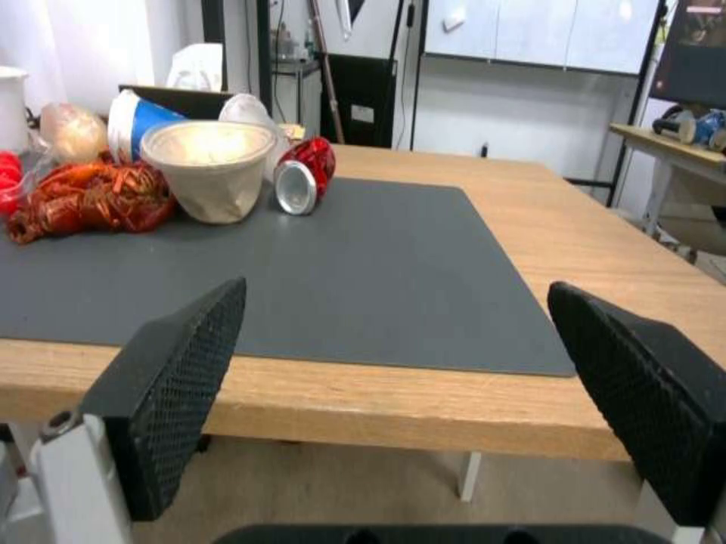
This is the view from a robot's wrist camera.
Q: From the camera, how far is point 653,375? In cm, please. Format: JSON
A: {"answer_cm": 7.9}
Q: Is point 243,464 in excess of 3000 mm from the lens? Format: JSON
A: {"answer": false}
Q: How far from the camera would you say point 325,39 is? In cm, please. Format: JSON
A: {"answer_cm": 264.5}
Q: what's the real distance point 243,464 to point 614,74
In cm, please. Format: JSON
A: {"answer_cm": 287.3}
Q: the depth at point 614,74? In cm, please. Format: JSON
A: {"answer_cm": 246.4}
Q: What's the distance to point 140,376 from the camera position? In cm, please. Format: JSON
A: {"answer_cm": 7.1}
